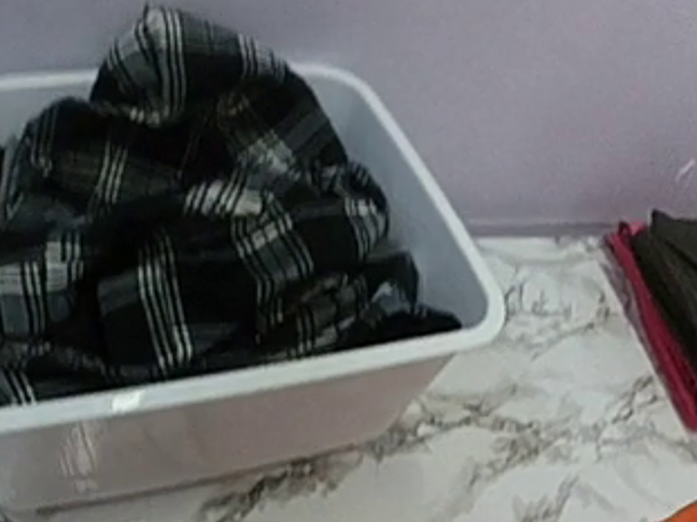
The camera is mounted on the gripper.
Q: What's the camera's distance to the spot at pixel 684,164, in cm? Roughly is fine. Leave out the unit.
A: 83
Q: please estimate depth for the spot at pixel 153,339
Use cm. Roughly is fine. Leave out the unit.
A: 42
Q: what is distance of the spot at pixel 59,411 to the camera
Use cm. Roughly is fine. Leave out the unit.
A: 33
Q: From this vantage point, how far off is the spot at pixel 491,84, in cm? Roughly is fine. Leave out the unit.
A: 66
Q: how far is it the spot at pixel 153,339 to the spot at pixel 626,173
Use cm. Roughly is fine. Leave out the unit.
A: 59
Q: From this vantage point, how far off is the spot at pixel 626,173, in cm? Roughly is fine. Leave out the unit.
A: 81
